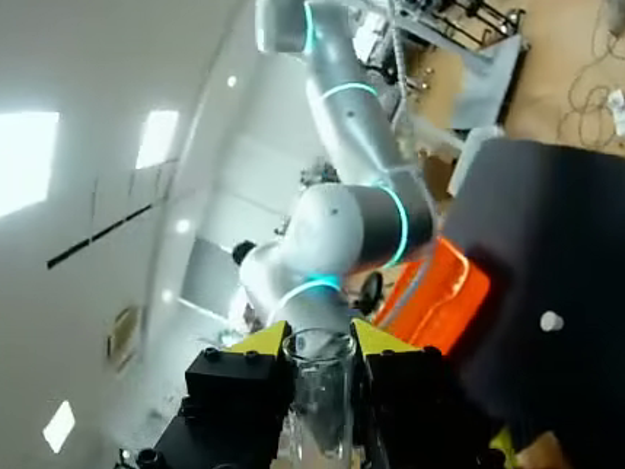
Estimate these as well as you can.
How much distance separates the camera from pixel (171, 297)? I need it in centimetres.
537.5 centimetres

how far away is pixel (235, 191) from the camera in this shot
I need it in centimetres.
530.1 centimetres

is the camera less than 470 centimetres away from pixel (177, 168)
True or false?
True

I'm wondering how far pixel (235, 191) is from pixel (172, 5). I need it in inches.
143.1 inches

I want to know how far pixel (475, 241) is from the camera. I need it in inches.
20.3 inches

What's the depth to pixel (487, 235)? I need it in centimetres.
48.7 centimetres

